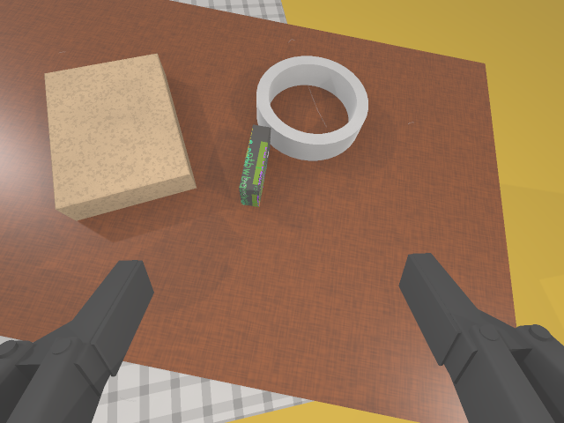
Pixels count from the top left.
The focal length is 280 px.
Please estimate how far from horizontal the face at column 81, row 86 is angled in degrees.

0

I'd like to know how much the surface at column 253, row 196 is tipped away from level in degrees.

90

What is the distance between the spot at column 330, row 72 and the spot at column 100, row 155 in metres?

0.203

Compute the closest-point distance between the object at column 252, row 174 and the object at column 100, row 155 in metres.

0.038

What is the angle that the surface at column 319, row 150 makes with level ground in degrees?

90

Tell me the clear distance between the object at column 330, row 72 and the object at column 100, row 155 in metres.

0.066

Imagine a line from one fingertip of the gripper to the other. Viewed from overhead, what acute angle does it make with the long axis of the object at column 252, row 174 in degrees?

80

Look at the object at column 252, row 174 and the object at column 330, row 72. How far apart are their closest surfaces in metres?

0.004

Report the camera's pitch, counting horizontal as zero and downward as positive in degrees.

68

